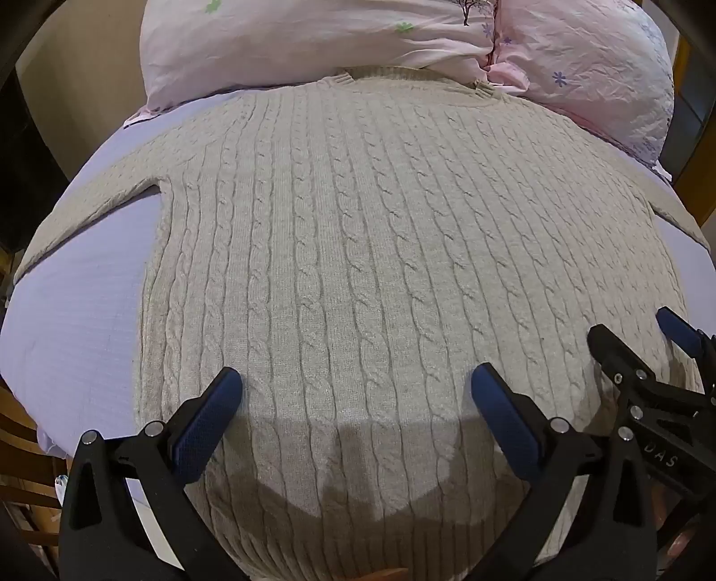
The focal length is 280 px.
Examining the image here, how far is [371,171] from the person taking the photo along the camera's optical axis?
16.3 cm

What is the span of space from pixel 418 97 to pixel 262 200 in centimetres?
20.3

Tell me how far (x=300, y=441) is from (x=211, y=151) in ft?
0.711

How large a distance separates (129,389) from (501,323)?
19.2 cm

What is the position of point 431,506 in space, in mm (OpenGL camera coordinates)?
(29, -87, -84)

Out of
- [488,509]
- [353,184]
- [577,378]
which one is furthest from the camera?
[353,184]

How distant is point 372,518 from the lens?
82mm

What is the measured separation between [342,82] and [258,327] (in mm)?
277

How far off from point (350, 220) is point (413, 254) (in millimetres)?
37

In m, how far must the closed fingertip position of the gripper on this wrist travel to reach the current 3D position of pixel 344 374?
0.022

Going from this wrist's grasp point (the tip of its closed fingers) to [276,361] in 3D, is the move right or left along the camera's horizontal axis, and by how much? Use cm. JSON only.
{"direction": "left", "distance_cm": 3.4}

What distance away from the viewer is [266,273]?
0.129 metres

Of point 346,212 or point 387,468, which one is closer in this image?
point 387,468

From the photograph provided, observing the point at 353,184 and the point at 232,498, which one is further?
the point at 353,184

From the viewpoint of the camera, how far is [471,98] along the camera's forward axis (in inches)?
9.48

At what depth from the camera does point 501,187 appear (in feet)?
0.533

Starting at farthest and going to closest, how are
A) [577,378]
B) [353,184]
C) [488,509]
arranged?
[353,184] > [577,378] > [488,509]

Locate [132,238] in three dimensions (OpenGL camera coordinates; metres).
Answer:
(-0.162, 0.037, -0.147)

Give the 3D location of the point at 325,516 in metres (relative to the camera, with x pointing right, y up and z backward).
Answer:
(-0.013, -0.090, -0.082)

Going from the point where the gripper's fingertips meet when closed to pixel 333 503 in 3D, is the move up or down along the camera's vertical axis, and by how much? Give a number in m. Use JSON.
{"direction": "down", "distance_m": 0.049}

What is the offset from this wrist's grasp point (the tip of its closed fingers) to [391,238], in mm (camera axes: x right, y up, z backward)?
(17, 61, -6)

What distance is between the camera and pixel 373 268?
128 millimetres

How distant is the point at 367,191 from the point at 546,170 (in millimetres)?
162

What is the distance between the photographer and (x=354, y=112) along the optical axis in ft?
0.676

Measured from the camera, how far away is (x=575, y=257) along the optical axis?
0.137 metres

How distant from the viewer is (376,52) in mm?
227

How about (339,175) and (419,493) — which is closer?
(419,493)
